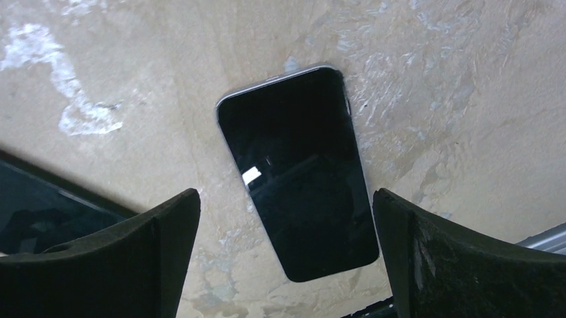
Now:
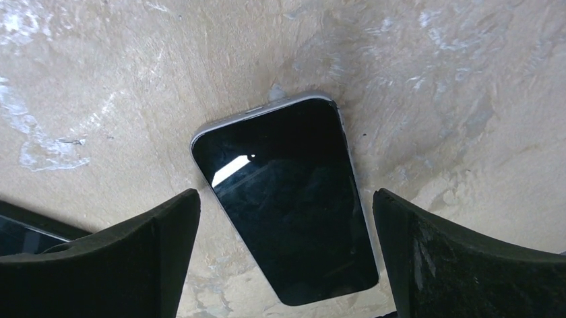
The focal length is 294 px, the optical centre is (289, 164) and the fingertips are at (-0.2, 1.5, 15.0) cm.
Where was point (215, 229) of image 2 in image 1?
[228, 200]
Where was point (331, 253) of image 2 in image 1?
[335, 223]
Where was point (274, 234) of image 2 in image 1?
[284, 202]
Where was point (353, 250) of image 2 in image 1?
[356, 221]
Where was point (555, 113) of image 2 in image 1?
[526, 89]
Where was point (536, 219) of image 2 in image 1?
[519, 195]
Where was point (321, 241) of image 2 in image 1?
[326, 210]
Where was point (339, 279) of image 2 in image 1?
[342, 254]
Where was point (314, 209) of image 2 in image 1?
[321, 175]
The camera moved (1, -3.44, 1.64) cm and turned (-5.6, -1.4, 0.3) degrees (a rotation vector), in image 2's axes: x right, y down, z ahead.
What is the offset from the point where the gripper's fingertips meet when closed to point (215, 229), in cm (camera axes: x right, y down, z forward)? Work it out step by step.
Match in image 1: (228, 200)
Lens distortion: small
Without the rotation = (228, 200) rotated by (5.6, 1.4, -0.3) degrees = (236, 171)
Parallax in y = 171 - 229 = -58 px
Pixels from centre = 171 - 164 = 7 px
Depth = (focal length × move down - pixels from centre × move ahead) / parallax = (294 × (-3.44) - 7 × 1.64) / (-58) = (-1011.36 - 11.48) / (-58) = -1022.84 / (-58) = 17.6 cm
Right of the camera = (x - centre x) × depth / focal length = (215 - 289) × 17.6 / 294 = -4.4 cm
Down from the camera = (y - centre y) × depth / focal length = (229 - 164) × 17.6 / 294 = 3.9 cm
From the fingertips = (right, down, depth) - fingertips = (-4.4, 3.9, 17.6) - (-0.2, 1.5, 15.0) = (-4.2, 2.4, 2.6) cm
Between the fingers? no
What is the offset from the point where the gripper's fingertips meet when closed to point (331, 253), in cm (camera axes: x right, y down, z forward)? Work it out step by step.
Match in image 1: (335, 223)
Lens distortion: small
Without the rotation = (335, 223) rotated by (5.6, 1.4, -0.3) degrees = (342, 194)
Parallax in y = 194 - 253 = -59 px
Pixels from centre = 194 - 164 = 30 px
Depth = (focal length × move down - pixels from centre × move ahead) / parallax = (294 × (-3.44) - 30 × 1.64) / (-59) = (-1011.36 - 49.2) / (-59) = -1060.56 / (-59) = 18.0 cm
Right of the camera = (x - centre x) × depth / focal length = (331 - 289) × 18.0 / 294 = 2.6 cm
Down from the camera = (y - centre y) × depth / focal length = (253 - 164) × 18.0 / 294 = 5.4 cm
From the fingertips = (right, down, depth) - fingertips = (2.6, 5.4, 18.0) - (-0.2, 1.5, 15.0) = (2.8, 3.9, 3.0) cm
Between the fingers? no
